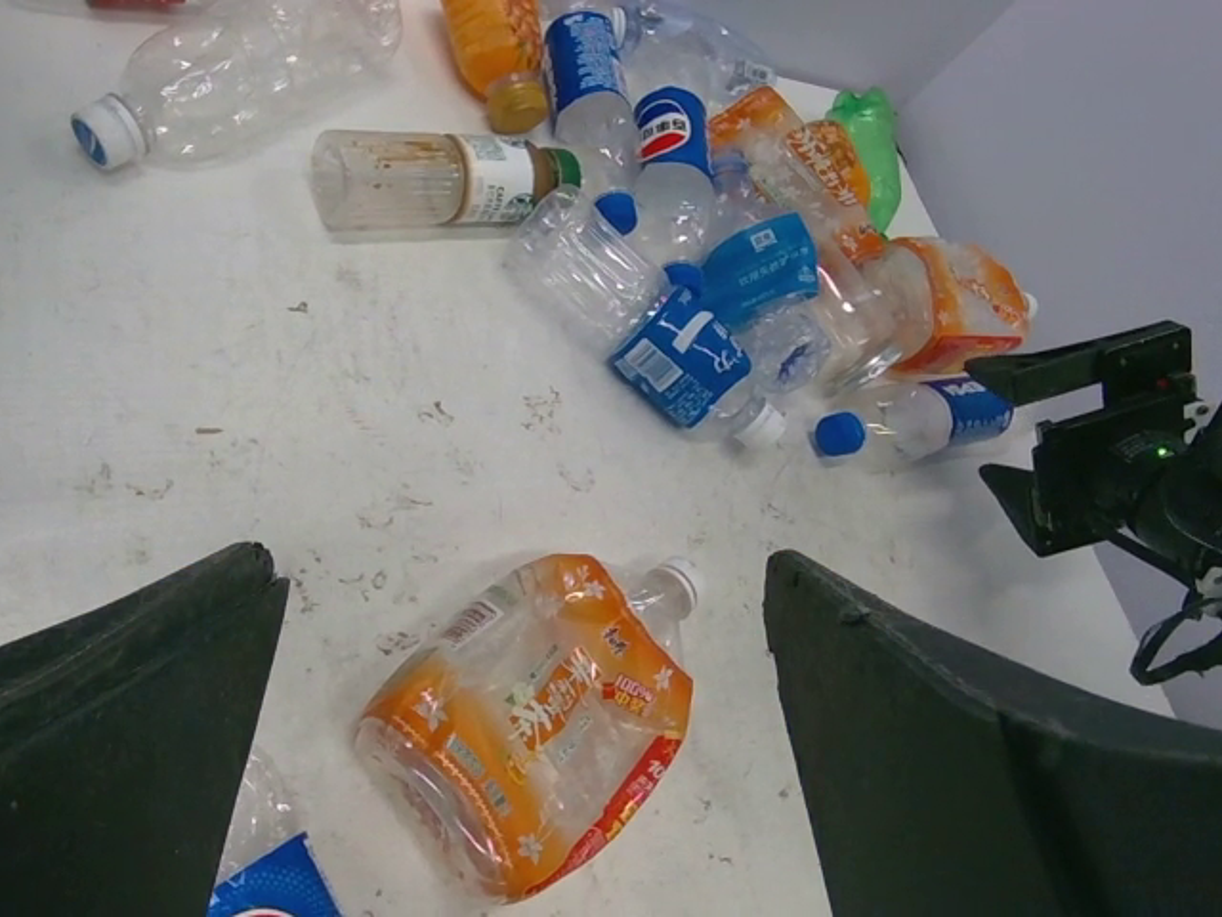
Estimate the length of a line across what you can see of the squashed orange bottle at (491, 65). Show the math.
True size ≈ 5.5 cm
Opposite edges: (458, 69), (538, 61)
Apparent size = √((538 − 458)² + (69 − 61)²) = 80 px
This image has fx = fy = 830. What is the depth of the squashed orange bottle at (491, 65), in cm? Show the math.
Distance = focal length × true size ÷ apparent size = 830 × 5.5 ÷ 80 = 57.1 cm
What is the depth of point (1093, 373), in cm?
49.5
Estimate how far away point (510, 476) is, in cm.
47.7
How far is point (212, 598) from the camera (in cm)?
11.9
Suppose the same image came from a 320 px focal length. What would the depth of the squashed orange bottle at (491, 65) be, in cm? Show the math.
Distance = focal length × true size ÷ apparent size = 320 × 5.5 ÷ 80 = 22.0 cm
